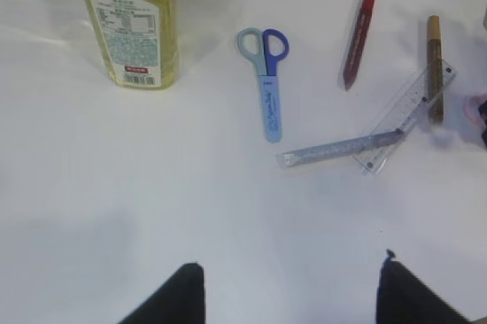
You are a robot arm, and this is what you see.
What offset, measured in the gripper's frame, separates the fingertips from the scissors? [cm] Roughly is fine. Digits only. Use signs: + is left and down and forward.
[2, -3, 35]
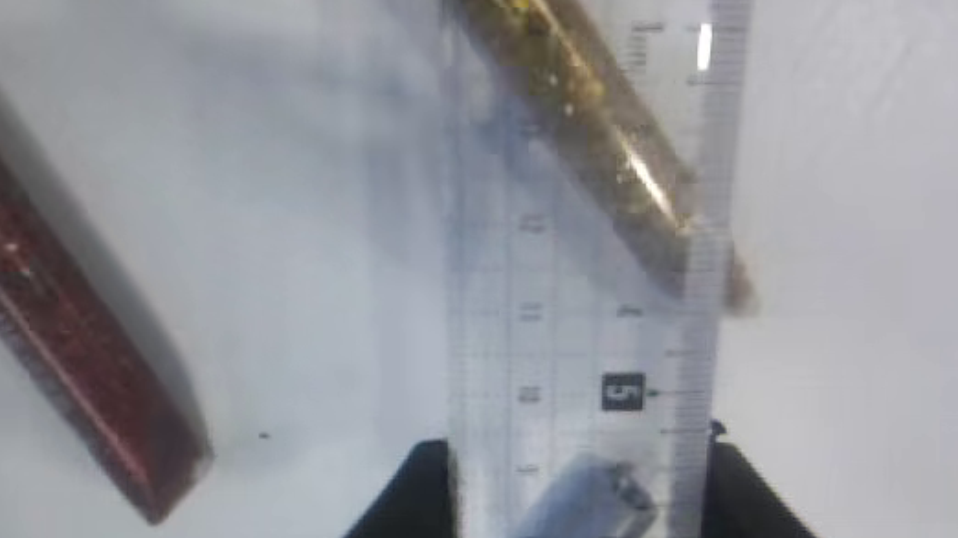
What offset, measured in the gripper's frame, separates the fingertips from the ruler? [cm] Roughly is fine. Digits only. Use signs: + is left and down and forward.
[0, -2, -1]
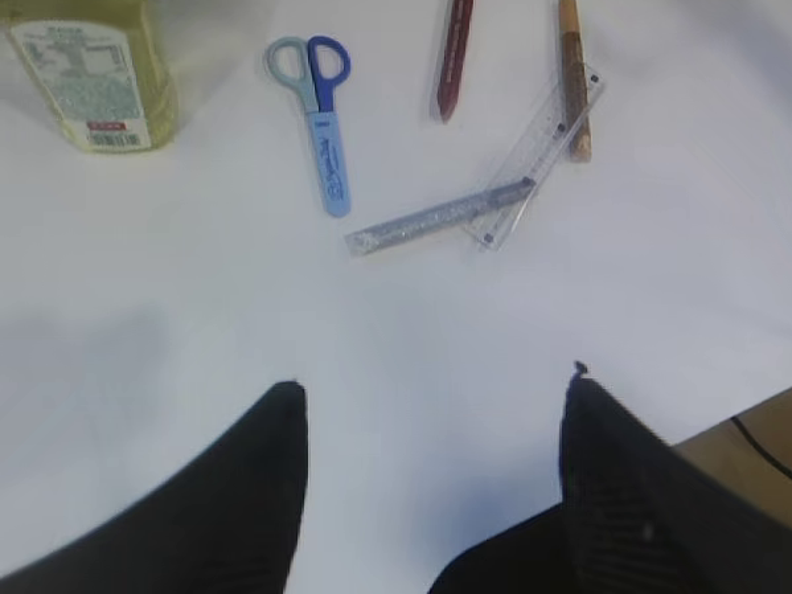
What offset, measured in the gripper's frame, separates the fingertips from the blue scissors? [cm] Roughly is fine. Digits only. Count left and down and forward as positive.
[7, -2, 33]
